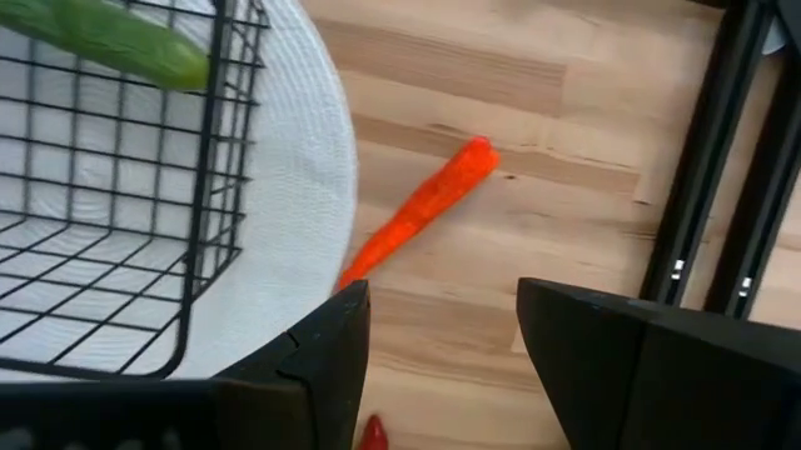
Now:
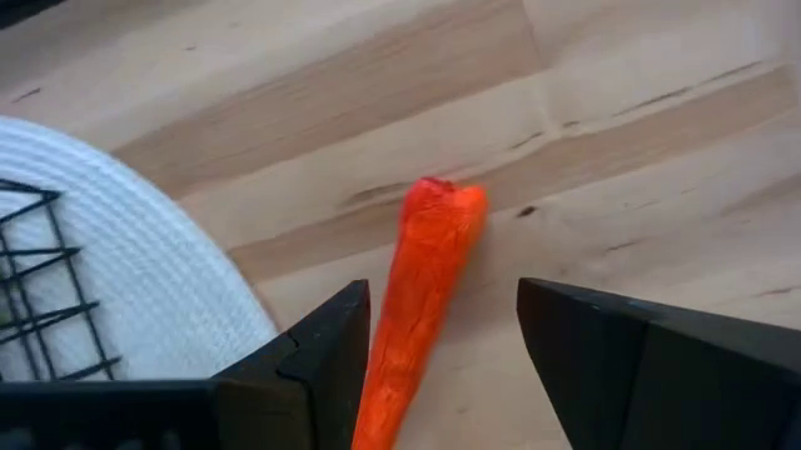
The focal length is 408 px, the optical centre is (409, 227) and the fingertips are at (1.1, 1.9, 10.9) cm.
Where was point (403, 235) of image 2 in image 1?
[458, 157]
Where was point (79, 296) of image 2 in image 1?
[248, 95]
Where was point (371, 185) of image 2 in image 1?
[445, 123]
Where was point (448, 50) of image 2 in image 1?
[521, 82]
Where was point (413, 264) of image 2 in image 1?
[460, 172]
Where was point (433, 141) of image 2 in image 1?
[487, 120]
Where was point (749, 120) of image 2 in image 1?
[616, 189]
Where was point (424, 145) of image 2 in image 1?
[482, 119]
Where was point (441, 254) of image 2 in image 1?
[472, 174]
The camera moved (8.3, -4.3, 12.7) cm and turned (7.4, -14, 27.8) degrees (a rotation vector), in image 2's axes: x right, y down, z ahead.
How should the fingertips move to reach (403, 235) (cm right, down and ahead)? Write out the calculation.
In image 1: (458, 157)
Lens distortion: small
Corrected for the turn = (458, 157) rotated by (-7.4, 14, -27.8) degrees = (531, 167)
Parallax in x = 531 - 403 = 128 px
Pixels from centre = 531 - 409 = 122 px
Depth = (focal length * move right - pixels from centre * move ahead) / parallax = (408 * 8.3 - 122 * 12.7) / 128 = (3386.4 - 1549.4) / 128 = 1837 / 128 = 14.4 cm
Right of the camera = (x - centre x) * depth / focal length = (403 - 409) * 14.4 / 408 = -0.2 cm
Down from the camera = (y - centre y) * depth / focal length = (235 - 227) * 14.4 / 408 = 0.3 cm
Offset = (right, down, depth) - fingertips = (-0.2, 0.3, 14.4) - (1.1, 1.9, 10.9) = (-1.3, -1.6, 3.5) cm
Between the fingers? no
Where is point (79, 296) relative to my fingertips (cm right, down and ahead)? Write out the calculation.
In image 1: (248, 95)
Lens distortion: small
Corrected for the turn = (248, 95) rotated by (-7.4, 14, -27.8) degrees = (328, 215)
Parallax in x = 328 - 79 = 249 px
Pixels from centre = 328 - 409 = -81 px
Depth = (focal length * move right - pixels from centre * move ahead) / parallax = (408 * 8.3 - (-81) * 12.7) / 249 = (3386.4 - (-1028.7)) / 249 = 4415.1 / 249 = 17.7 cm
Right of the camera: about -14.5 cm
Down from the camera: about 3.1 cm
Offset = (right, down, depth) - fingertips = (-14.5, 3.1, 17.7) - (1.1, 1.9, 10.9) = (-15.6, 1.2, 6.8) cm
Between the fingers? no
